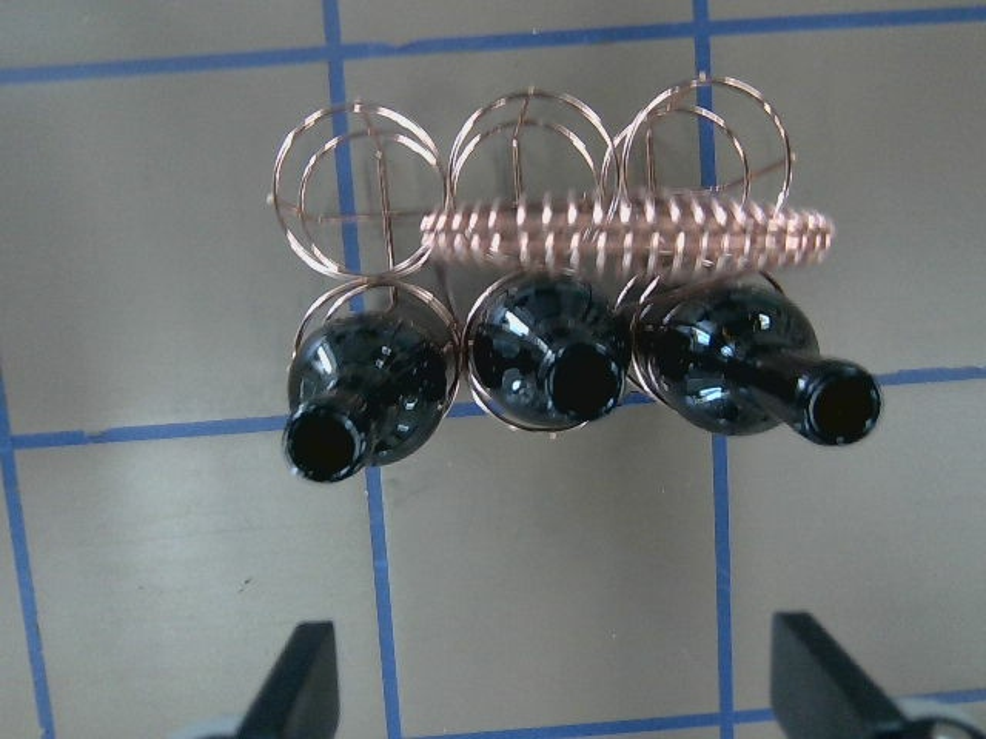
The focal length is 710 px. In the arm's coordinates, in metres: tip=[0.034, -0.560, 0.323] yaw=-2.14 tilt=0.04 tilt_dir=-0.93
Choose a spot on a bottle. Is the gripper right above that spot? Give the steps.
Bottle: at (727, 353)
Spot straight below the gripper: (508, 429)
Offset right in the picture ≈ 0.090 m
Offset up in the picture ≈ 0.056 m
Picture right, in the arm's axes = (cos(yaw), sin(yaw)) = (cos(-2.14), sin(-2.14)) = (-0.539, -0.842)
Picture up, in the arm's axes = (-sin(yaw), cos(yaw)) = (0.842, -0.539)
Move = offset right × picture right + offset up × picture up = 0.090 × (-0.539, -0.842) + 0.056 × (0.842, -0.539) = (-0.001, -0.106) m
New position = tip + move = (0.034, -0.560) + (-0.001, -0.106) = (0.033, -0.666) m
Length of the move = √((-0.001)² + (-0.106)²) = 0.106 m
Lined up (within 0.02 m)? 0.106 ≥ 0.02, so no
